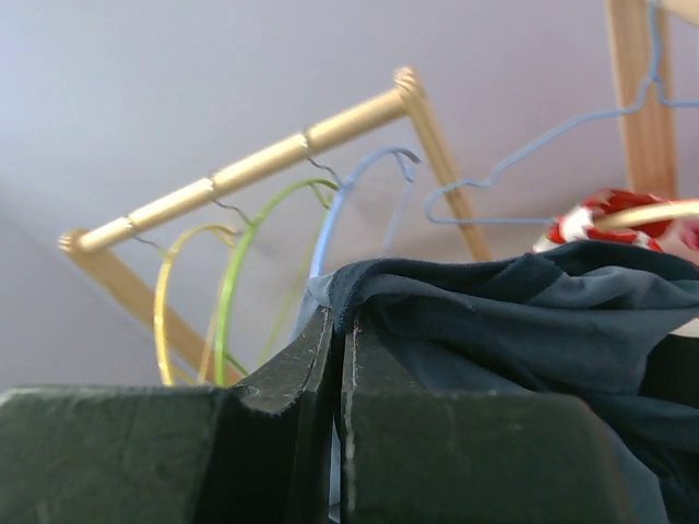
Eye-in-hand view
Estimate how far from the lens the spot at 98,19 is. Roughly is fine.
0.63 m
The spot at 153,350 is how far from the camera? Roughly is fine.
1.08 m
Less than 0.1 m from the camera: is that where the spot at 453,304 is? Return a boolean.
False
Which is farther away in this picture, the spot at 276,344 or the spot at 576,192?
The spot at 276,344
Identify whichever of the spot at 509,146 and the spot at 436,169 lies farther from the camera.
The spot at 509,146
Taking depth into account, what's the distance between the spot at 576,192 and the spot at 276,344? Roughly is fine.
0.72 m
